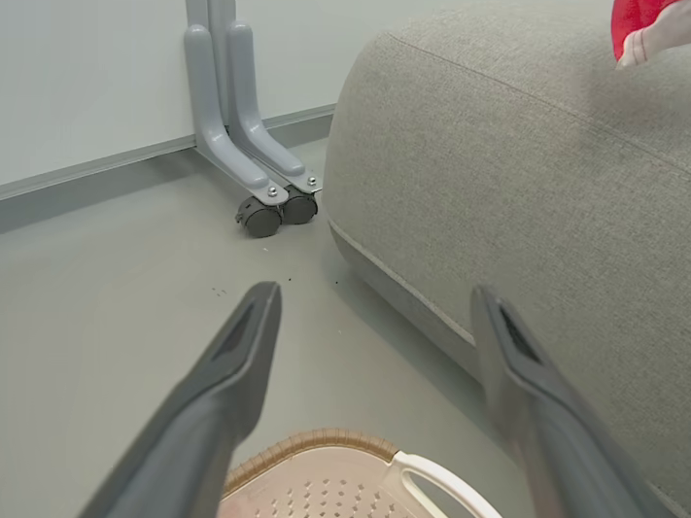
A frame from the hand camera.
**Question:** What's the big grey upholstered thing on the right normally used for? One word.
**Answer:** Sitting

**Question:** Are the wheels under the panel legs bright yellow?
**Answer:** No, they're dark grey.

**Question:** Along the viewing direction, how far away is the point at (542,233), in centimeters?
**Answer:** 34.6 centimetres from the camera.

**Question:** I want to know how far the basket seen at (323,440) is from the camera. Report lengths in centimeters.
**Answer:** About 31.8 centimetres from the camera.

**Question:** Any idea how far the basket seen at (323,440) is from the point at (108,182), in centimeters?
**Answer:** roughly 62.4 centimetres

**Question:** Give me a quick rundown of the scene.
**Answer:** The gripper is pointing down over a plain grey-green floor, with part of a pale perforated container between its fingers at the bottom. A grey fabric-covered piece of furniture fills the right side, with a bit of red and white cloth at the top right corner. At the back there are white panels on grey legs with wheels.

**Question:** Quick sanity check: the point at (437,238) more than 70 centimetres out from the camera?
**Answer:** no

